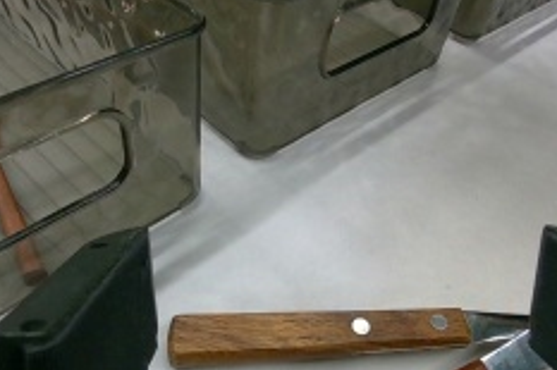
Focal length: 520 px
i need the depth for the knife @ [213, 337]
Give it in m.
about 0.162 metres

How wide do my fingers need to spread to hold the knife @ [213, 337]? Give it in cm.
about 1.4 centimetres

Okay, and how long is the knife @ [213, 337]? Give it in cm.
about 11.8 centimetres

